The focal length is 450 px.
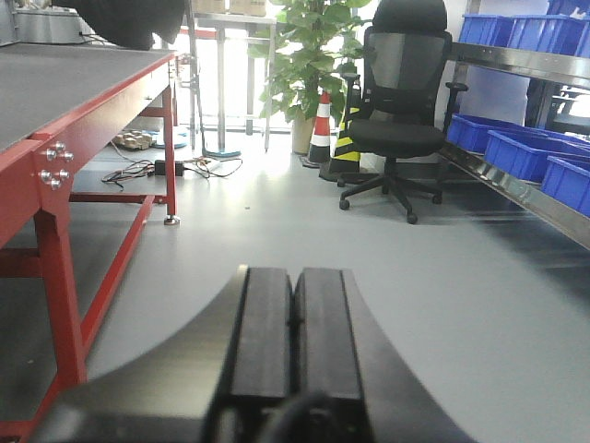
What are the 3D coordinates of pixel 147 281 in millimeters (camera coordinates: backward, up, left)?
(-1756, -321, 535)

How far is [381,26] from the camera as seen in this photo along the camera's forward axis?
8.539ft

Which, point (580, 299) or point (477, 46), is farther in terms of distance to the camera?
point (477, 46)

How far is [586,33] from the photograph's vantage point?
1.645 m

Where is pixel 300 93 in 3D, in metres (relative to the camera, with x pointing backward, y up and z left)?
(-3.322, 0.765, -0.109)

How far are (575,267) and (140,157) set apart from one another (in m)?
2.655

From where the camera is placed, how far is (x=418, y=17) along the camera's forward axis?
2531 millimetres

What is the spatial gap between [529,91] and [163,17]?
2330 mm

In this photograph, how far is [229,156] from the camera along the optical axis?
10.885 feet

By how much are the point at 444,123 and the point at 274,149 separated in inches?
54.77

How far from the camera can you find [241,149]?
3424mm

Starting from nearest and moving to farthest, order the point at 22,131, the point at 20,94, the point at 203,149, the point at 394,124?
the point at 22,131
the point at 20,94
the point at 394,124
the point at 203,149

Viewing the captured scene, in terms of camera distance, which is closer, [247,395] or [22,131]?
[247,395]

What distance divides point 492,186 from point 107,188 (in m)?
2.070

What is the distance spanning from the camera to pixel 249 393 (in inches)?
3.06

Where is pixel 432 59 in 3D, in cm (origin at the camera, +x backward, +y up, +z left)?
(-261.3, 79.4, -84.6)

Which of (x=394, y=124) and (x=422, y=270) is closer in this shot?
(x=422, y=270)

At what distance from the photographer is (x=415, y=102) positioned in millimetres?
2655

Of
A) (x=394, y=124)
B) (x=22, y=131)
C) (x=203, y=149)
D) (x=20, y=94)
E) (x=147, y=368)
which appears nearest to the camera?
(x=147, y=368)

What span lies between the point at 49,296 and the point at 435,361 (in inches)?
44.45

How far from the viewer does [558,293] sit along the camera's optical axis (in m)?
1.833

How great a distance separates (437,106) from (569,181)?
49.70 inches

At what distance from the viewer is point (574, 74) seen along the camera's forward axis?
1.678m
